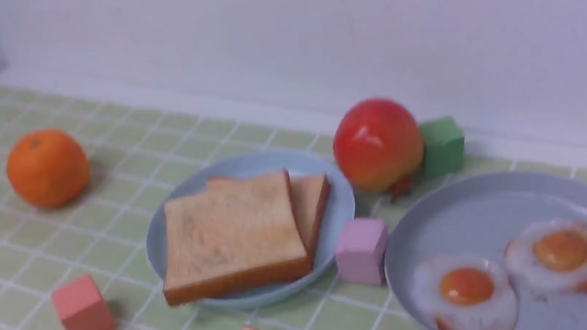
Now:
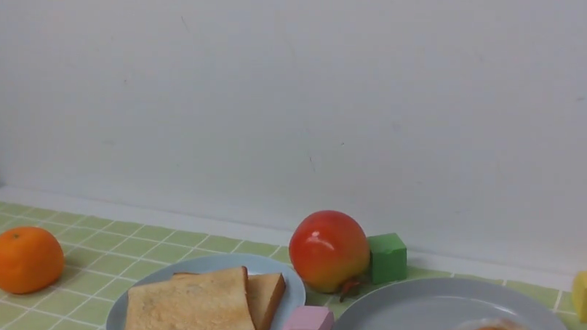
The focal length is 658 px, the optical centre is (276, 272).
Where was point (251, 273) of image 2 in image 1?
[292, 176]
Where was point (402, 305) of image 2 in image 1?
[460, 206]
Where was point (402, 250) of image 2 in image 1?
[459, 140]
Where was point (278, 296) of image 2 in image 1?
[323, 201]
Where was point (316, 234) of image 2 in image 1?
[364, 130]
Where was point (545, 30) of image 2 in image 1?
out of view
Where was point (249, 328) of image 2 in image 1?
[299, 251]
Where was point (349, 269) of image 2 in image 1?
[401, 170]
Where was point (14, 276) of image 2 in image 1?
[41, 191]
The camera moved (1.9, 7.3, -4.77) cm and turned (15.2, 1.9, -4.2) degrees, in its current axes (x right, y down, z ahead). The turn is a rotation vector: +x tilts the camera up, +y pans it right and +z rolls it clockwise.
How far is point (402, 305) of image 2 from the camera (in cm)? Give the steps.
In image 1: (460, 206)
Lens distortion: small
Corrected for the turn = (460, 206) rotated by (-15.2, -1.9, 4.2) degrees = (436, 394)
Disparity in y = 394 − 305 = 89 px
Pixels from centre = 394 − 272 = 122 px
Depth = (focal length × move down − pixels from centre × move ahead) / disparity = (658 × 7.3 − 122 × (-4.77)) / 89 = (4803.4 − (-581.94)) / 89 = 5385.34 / 89 = 60.5 cm
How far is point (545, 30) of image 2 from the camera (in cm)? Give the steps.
In image 1: out of view, so can't triangulate
Estimated depth ≈ 52.4 cm
